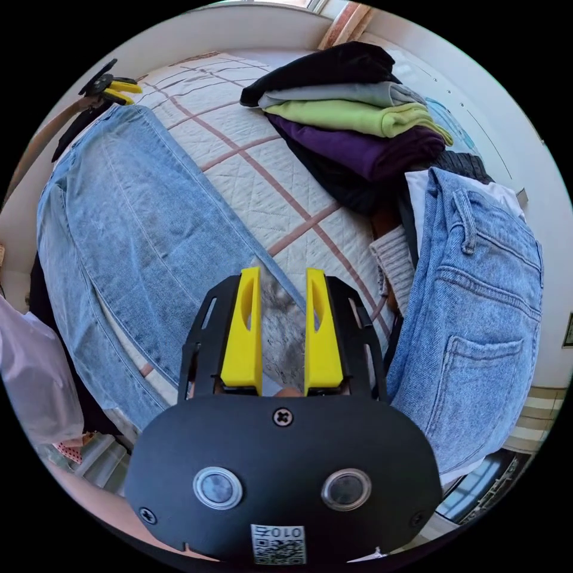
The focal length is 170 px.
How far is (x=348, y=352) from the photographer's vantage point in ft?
0.230

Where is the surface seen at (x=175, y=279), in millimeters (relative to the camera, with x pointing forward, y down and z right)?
(178, -16, -136)

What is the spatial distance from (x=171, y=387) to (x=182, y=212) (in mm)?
236

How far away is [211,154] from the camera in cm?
20.5

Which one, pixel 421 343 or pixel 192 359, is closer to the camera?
pixel 192 359

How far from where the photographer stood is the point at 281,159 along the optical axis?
0.761ft

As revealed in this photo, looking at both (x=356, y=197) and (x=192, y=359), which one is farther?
(x=356, y=197)

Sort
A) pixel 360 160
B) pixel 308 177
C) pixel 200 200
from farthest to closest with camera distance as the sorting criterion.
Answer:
pixel 308 177, pixel 200 200, pixel 360 160

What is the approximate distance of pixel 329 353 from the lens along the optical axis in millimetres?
70

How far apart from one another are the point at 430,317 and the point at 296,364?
0.557ft

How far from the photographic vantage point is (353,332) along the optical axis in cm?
7.8

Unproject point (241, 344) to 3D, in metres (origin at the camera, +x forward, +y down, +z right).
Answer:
(0.073, 0.024, -0.021)

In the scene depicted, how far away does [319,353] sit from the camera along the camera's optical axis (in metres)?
0.070

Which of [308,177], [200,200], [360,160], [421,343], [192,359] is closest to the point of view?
[192,359]

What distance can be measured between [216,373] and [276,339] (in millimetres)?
155

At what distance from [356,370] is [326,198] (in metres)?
0.263

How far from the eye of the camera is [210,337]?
75mm

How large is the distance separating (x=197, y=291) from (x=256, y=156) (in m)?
0.235

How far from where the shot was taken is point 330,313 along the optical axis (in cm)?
8.7

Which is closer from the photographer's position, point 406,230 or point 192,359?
point 192,359

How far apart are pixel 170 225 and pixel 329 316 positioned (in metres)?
0.224

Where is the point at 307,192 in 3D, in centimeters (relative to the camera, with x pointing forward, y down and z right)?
(23.8, -15.9, 3.3)

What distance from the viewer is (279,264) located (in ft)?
0.728
